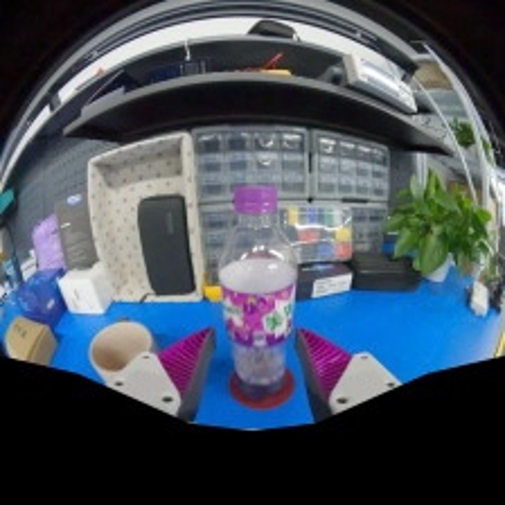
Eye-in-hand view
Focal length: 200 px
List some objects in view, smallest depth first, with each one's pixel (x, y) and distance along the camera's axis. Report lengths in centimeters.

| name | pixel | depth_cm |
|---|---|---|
| plastic bottle | [258, 264] | 12.2 |
| red round coaster | [269, 402] | 18.9 |
| beige mug | [116, 346] | 19.8 |
| black case | [161, 222] | 34.7 |
| black case | [373, 271] | 38.4 |
| clear plastic drawer cabinet | [228, 158] | 41.4 |
| clear plastic drawer cabinet | [341, 165] | 44.3 |

